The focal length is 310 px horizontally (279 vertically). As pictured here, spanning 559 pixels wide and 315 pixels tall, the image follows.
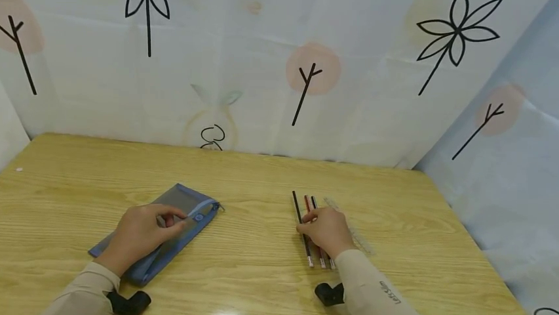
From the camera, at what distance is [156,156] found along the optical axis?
717mm

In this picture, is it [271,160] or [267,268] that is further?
[271,160]

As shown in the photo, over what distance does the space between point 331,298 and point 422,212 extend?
1.274 ft

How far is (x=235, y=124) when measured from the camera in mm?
737

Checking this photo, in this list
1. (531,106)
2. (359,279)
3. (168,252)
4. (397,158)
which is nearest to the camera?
(359,279)

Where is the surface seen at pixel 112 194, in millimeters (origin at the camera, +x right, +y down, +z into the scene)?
(-338, 82, 589)

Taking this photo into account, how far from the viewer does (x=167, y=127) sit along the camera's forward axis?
716 mm

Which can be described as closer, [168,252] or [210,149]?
[168,252]

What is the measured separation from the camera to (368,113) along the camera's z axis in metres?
0.735

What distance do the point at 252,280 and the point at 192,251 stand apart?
120 millimetres

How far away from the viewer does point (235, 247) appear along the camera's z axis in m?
0.560

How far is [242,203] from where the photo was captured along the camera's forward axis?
25.54 inches

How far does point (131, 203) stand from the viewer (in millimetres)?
585

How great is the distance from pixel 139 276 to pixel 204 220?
17.0 cm

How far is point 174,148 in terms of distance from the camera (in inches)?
29.66

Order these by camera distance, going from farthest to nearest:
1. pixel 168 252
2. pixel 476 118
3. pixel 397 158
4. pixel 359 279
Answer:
pixel 397 158
pixel 476 118
pixel 168 252
pixel 359 279

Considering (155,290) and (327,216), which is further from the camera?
(327,216)

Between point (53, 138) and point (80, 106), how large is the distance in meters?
0.123

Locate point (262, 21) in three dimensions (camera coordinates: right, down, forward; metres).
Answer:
(-0.034, -0.288, 0.584)

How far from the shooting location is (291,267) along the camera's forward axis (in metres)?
0.547

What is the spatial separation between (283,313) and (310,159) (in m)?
0.442

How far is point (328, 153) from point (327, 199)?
0.159 meters

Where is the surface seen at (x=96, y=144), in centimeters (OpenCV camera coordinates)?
(-44.2, -3.3, 69.9)
